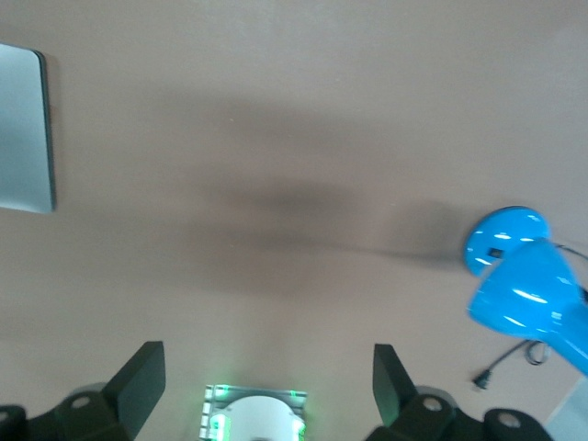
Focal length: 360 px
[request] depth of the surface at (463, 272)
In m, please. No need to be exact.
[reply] 0.61 m
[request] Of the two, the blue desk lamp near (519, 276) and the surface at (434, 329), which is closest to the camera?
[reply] the blue desk lamp near (519, 276)
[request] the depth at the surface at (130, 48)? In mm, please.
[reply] 425 mm
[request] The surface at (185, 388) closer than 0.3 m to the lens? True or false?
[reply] false
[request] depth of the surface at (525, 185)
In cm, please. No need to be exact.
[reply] 54 cm
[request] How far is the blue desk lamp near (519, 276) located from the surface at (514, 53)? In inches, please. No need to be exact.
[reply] 12 in
